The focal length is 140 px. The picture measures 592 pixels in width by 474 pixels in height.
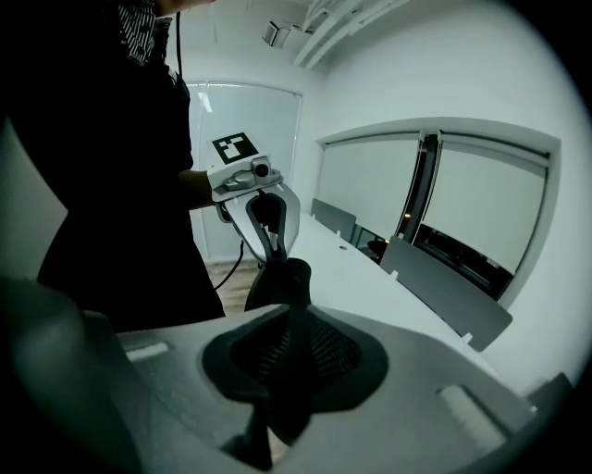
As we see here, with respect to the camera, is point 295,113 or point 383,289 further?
point 295,113

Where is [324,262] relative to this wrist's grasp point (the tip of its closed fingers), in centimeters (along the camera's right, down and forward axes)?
(18.9, 12.5, 79.9)

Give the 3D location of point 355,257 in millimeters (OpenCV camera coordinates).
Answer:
(443, 166, 993)

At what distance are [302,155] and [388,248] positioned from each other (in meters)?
1.593

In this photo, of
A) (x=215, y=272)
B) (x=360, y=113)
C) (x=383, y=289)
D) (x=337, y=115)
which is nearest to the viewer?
(x=383, y=289)

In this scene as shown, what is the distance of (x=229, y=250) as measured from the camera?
2.013 m

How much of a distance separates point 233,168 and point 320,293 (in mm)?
655

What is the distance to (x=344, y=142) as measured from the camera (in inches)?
54.82

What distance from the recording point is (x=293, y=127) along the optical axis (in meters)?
1.559

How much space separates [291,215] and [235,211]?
0.071 metres

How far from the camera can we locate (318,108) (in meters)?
1.516

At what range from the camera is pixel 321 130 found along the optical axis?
1.583 m

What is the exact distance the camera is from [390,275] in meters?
0.796

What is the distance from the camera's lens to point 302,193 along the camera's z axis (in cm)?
197.0

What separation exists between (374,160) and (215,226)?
6.742 ft

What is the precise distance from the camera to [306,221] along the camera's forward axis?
63.89 inches

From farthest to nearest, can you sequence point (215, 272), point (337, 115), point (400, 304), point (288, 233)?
1. point (215, 272)
2. point (337, 115)
3. point (400, 304)
4. point (288, 233)

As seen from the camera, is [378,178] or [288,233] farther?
[378,178]

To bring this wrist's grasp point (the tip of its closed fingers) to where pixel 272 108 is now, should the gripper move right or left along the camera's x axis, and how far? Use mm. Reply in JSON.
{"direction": "left", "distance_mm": 299}

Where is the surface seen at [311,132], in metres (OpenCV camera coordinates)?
(0.198, -1.409, 1.647)

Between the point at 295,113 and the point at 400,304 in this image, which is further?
the point at 295,113

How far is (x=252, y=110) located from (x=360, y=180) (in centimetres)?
153.1

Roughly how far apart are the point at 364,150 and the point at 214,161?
4.781 feet

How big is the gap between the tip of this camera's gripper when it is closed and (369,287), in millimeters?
772

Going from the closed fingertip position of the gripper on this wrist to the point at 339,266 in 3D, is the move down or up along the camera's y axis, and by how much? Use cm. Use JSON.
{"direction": "down", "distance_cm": 14.7}

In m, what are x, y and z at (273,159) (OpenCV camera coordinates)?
(-0.305, -0.992, 1.670)

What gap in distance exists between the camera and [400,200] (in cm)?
90.6
